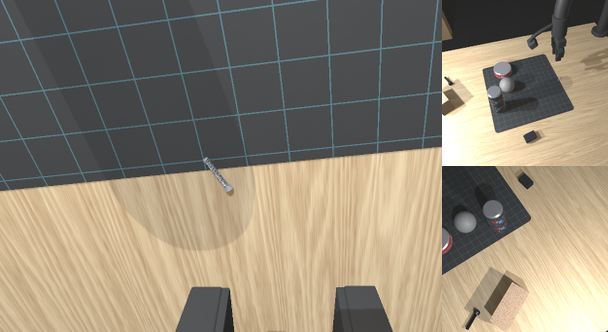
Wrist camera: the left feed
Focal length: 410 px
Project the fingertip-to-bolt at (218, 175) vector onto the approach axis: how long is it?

roughly 115mm

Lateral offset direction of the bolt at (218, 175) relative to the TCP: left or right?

left

